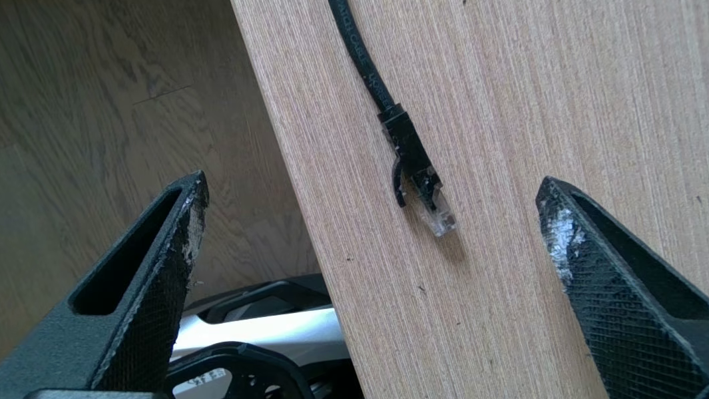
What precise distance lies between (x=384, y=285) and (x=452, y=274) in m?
0.024

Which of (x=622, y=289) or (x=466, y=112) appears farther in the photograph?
(x=466, y=112)

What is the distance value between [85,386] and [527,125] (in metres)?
0.137

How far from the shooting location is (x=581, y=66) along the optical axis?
14.2cm

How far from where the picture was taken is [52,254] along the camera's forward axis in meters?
0.804

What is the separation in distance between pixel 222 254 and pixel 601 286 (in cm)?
78.4

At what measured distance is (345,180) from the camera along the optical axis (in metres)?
0.144

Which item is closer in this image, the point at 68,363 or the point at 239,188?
the point at 68,363

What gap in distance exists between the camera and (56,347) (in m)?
0.067

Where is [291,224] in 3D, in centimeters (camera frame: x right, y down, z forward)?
(-11.7, 4.6, 81.0)

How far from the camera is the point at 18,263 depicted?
804mm

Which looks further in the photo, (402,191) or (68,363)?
(402,191)

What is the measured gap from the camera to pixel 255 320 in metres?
0.632

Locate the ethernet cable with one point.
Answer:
(363, 60)

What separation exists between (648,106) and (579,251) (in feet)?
0.240

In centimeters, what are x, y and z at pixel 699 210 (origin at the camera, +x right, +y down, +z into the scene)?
(11.5, 0.4, 14.9)

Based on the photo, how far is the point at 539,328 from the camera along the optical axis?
0.504 feet

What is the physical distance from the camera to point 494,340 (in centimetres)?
15.4
